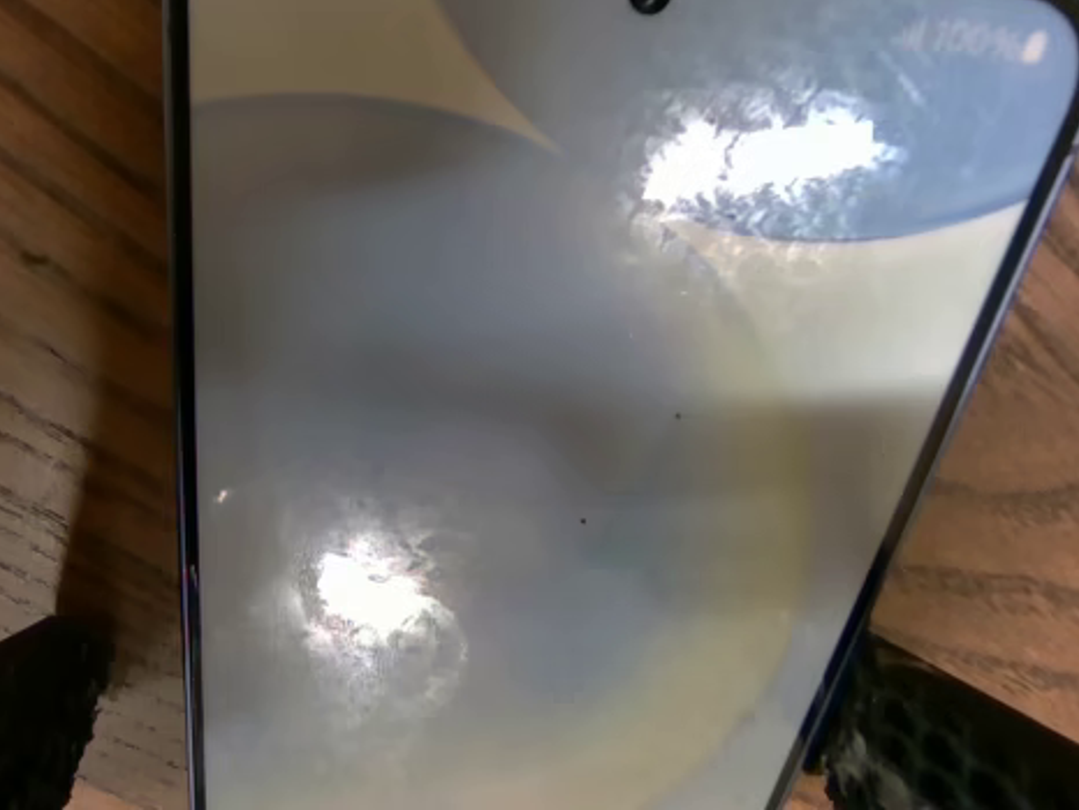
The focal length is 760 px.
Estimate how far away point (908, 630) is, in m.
0.10
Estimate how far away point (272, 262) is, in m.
0.07
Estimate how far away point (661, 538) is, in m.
0.09
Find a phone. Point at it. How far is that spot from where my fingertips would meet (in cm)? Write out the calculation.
Where the fingertips would meet: at (452, 660), depth ~ 9.5 cm
Phone: at (605, 221), depth ~ 7.2 cm
Forward = object depth - fingertip depth = 7.2 - 9.5 = -2.3 cm
Right of the fingertips ~ 1.5 cm
Down from the fingertips ~ -5.0 cm
Straight-line distance = sqrt(forward**2 + right**2 + down**2) = sqrt((-2.3)**2 + 1.5**2 + (-5.0)**2) = 5.7 cm
